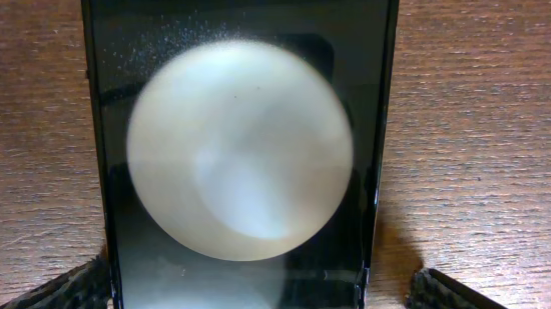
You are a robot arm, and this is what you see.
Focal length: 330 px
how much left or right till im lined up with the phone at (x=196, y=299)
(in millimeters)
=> 20 millimeters left
